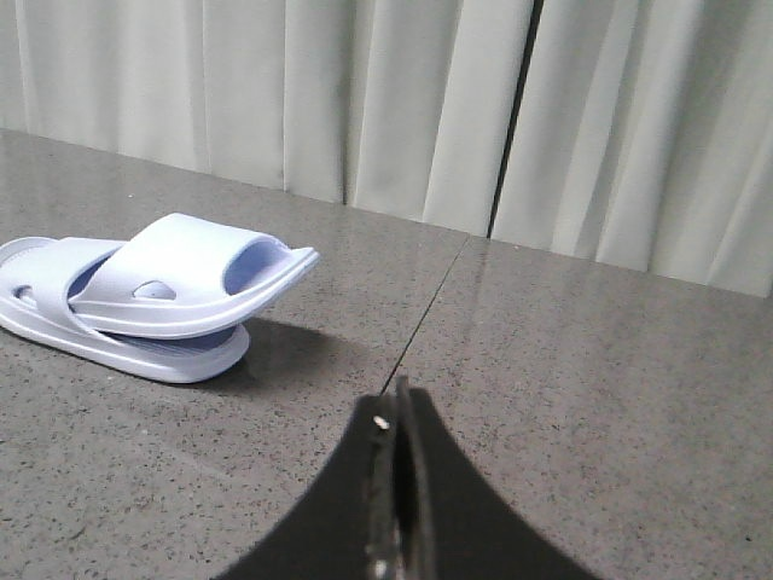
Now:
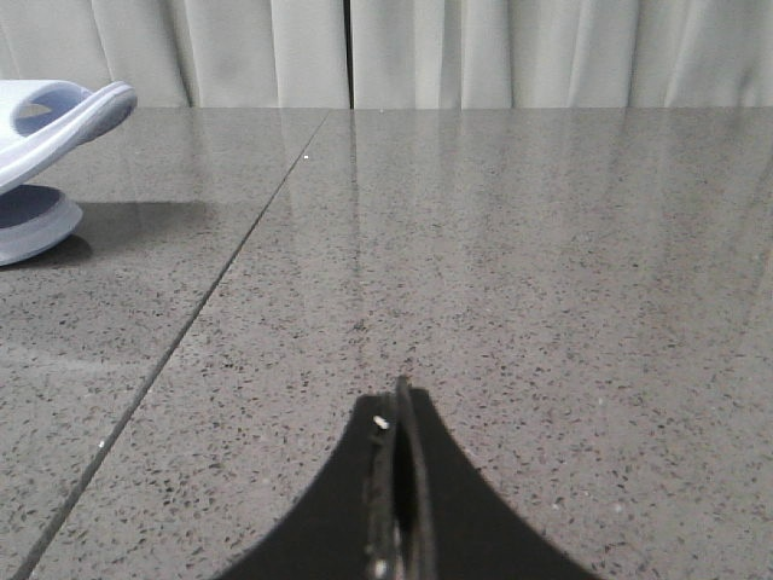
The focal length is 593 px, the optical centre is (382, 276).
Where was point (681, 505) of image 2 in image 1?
out of view
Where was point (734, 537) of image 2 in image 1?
out of view
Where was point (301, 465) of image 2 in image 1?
out of view
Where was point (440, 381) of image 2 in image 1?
out of view
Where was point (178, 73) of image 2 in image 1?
[340, 173]
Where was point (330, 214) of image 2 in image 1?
[457, 383]
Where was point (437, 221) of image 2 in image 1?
[557, 419]
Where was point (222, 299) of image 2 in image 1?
hidden
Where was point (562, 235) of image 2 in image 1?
[678, 472]
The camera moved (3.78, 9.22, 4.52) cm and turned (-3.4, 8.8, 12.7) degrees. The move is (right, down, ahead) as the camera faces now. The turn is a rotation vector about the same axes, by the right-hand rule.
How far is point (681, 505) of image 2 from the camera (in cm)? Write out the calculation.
In image 1: out of view, so can't triangulate
Estimated depth ~ 19.5 cm
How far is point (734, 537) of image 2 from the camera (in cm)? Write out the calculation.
In image 1: out of view, so can't triangulate
Estimated depth ~ 18.4 cm
